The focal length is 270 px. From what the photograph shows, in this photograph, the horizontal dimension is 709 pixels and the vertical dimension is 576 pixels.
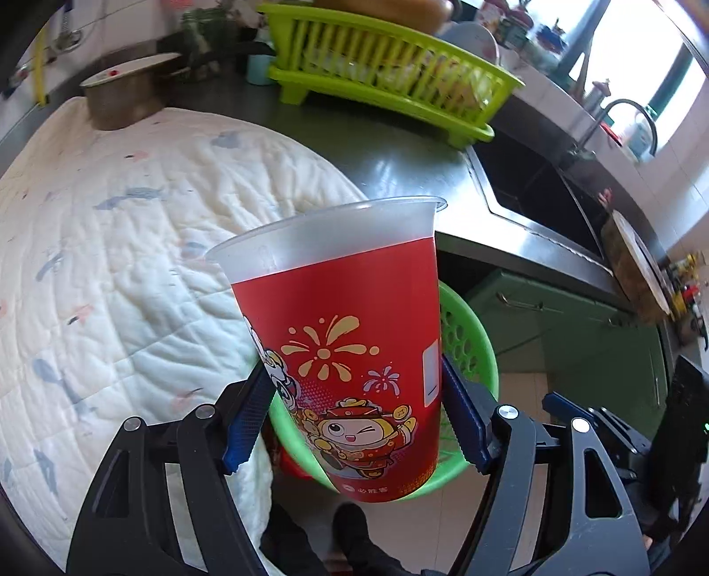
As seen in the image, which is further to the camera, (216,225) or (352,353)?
(216,225)

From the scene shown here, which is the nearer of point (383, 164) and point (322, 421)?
point (322, 421)

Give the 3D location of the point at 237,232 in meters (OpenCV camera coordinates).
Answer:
(-0.103, -0.046, 0.216)

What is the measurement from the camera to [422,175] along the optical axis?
0.35 m

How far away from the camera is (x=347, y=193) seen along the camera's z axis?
27.7 cm

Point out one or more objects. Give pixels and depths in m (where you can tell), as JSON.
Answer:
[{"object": "white quilted cloth", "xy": [111, 266]}, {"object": "lime dish rack", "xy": [381, 75], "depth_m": 0.321}, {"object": "green mesh basket", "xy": [470, 350]}, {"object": "red plastic cup", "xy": [350, 337], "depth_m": 0.073}, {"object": "lidded metal pot", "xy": [124, 98]}, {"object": "sink", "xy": [532, 177], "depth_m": 0.687}]

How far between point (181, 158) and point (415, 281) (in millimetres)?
312

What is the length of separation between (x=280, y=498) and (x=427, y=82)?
3.692 feet

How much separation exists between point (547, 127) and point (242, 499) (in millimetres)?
1011

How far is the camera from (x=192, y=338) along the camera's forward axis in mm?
167

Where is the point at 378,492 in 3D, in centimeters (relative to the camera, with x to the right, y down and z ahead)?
(0.9, 9.1, 9.5)

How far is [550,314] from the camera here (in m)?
0.49

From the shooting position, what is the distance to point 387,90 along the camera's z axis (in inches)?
13.31

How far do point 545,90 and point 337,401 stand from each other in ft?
2.92

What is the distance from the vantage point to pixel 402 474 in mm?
92

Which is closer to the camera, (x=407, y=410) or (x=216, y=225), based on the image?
(x=407, y=410)

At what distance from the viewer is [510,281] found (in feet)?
1.25

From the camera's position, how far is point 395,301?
7.3cm
